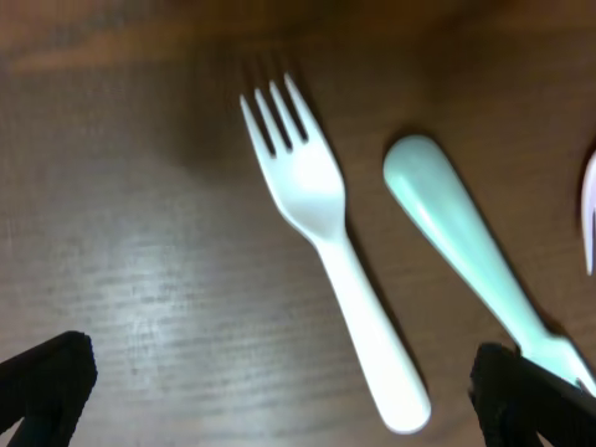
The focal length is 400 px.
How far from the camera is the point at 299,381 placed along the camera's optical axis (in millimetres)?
180

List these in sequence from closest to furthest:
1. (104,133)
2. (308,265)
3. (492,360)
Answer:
(492,360)
(104,133)
(308,265)

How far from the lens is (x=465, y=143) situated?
15.4 centimetres

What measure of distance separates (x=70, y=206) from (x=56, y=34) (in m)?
0.060

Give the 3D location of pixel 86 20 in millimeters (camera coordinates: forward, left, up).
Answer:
(129, 70, 67)

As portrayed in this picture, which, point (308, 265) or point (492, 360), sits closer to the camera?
point (492, 360)

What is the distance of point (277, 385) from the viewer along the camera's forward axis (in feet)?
0.588

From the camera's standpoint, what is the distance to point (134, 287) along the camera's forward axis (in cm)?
15.9

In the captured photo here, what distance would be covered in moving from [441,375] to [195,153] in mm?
145

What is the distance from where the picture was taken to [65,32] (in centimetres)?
12.9

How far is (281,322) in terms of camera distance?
0.556ft

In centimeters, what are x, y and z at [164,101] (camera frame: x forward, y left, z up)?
(13.9, 4.7, 4.3)

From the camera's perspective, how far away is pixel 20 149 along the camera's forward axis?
0.139 metres

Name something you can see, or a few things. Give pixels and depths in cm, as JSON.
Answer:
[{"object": "white fork", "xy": [323, 236], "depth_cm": 15.9}, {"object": "mint handle", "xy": [469, 260], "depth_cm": 16.8}]

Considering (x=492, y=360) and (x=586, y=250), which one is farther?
(x=586, y=250)

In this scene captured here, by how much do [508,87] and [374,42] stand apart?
0.172ft

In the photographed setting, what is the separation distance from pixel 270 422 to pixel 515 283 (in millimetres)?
125

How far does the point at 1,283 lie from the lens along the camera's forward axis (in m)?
0.153
